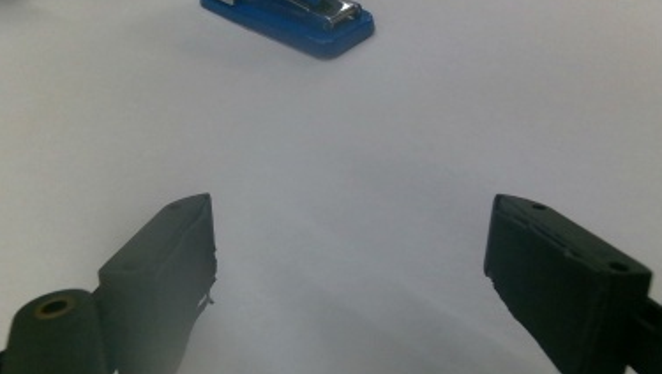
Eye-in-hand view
Operator: which of the point at x=232, y=330 and the stapler at x=288, y=13 does the camera see from farther away
Robot: stapler at x=288, y=13
Operator: I'm trying to figure out how much farther back the point at x=251, y=13 is than the point at x=274, y=117. Any idea? I need it in mm. Digits only.
Robot: 53
Operator: Say whether the point at x=223, y=120 is located less than 130 millimetres from the camera that shot this. (Y/N)
Robot: N.
Operator: So how far away from us is the point at x=7, y=101 in this picture? I need it in mm. Digits only.
Robot: 213
